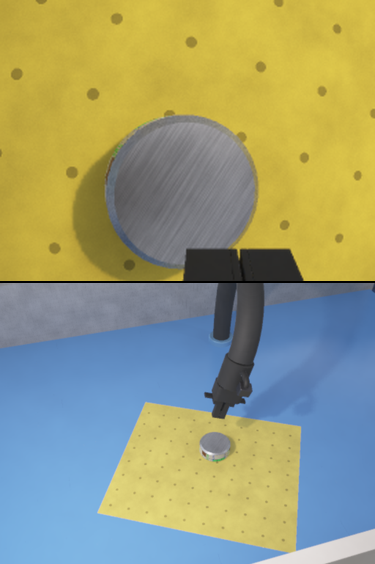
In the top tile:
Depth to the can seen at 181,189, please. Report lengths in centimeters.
approximately 21.7 cm

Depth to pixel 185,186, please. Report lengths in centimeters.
approximately 21.8 cm

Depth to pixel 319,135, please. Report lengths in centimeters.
approximately 27.4 cm

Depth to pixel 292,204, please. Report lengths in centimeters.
approximately 27.1 cm

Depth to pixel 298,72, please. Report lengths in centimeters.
approximately 26.8 cm

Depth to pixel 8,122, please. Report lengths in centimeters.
approximately 22.9 cm

